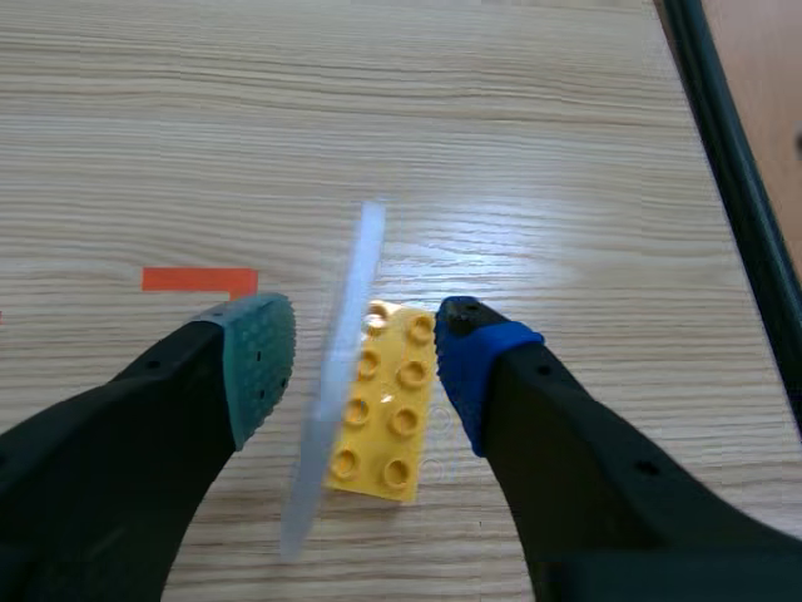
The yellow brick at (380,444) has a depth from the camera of 161 mm.
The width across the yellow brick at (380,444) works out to 27 mm.
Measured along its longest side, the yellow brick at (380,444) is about 65 mm.
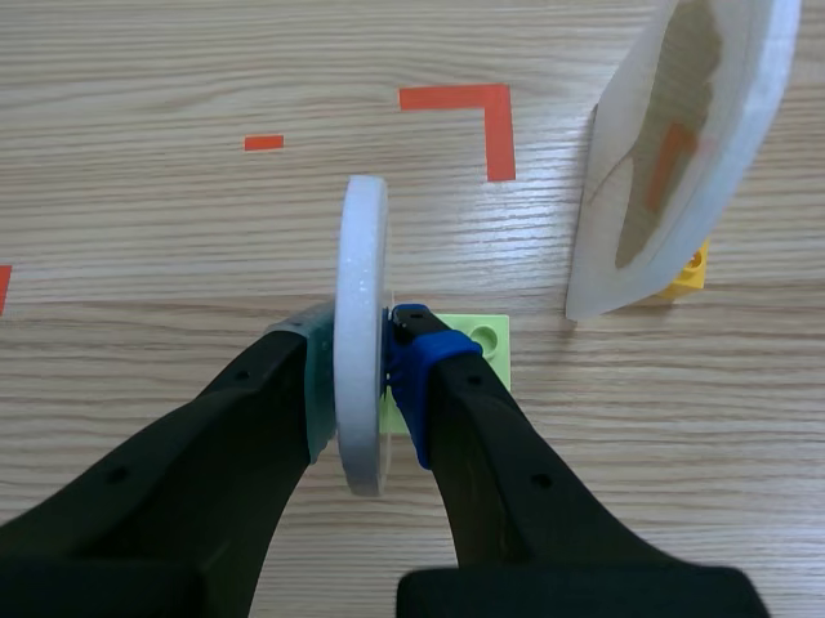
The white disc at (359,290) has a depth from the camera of 86 mm.
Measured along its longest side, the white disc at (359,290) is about 61 mm.
